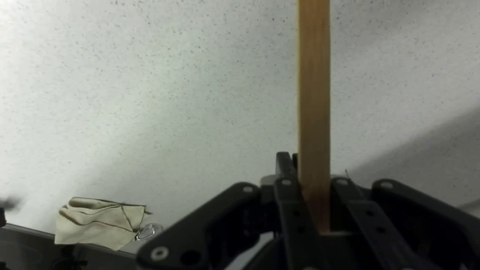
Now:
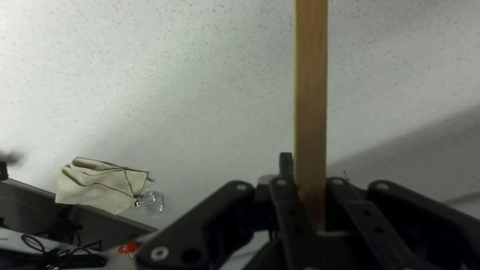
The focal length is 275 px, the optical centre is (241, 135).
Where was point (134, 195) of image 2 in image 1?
[133, 229]
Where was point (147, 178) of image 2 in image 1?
[144, 212]
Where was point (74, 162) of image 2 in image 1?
[71, 202]
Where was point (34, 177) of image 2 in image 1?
[33, 220]
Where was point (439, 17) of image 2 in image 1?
[407, 39]
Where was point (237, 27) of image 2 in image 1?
[215, 64]
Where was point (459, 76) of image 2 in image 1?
[437, 90]
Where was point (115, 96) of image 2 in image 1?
[105, 137]
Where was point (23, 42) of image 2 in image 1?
[12, 95]
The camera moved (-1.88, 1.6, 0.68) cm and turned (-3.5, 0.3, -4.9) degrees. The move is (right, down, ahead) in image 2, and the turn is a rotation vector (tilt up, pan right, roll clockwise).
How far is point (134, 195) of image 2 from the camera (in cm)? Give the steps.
In image 1: (133, 229)
Lens distortion: small
Without the rotation = (133, 229) rotated by (3.5, -0.3, 4.9) degrees = (126, 201)
Parallax in x = 126 − 134 = -8 px, too small to triangulate
Depth by eye ≈ 60.3 cm
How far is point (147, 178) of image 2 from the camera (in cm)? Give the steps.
In image 1: (144, 212)
Lens distortion: small
Without the rotation = (144, 212) rotated by (3.5, -0.3, 4.9) degrees = (138, 186)
Parallax in x = 138 − 147 = -9 px, too small to triangulate
Depth by eye ≈ 56.3 cm
